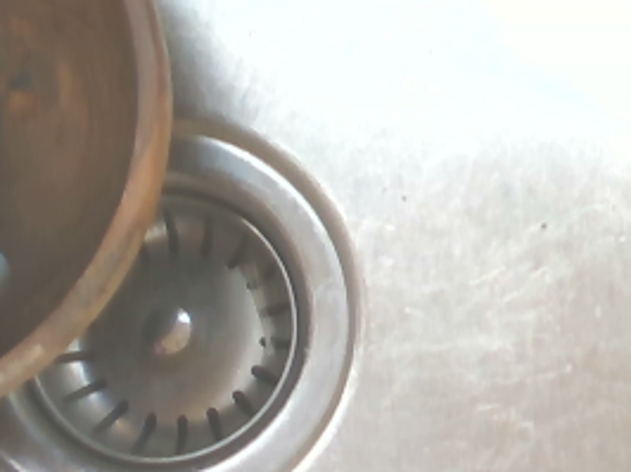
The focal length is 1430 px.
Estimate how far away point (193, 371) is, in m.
0.398
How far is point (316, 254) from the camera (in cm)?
40.1
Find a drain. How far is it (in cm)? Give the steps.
Position in the image: (179, 368)
Opposite edges: (114, 456), (265, 240)
Span in pixels = sqrt((265 - 114)^2 + (456 - 240)^2) = 264 px
Real span: about 7.2 cm
Distance = focal length * real span / span in pixels = 1430 * 7.2 / 264 = 39.0 cm
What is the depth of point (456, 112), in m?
0.405
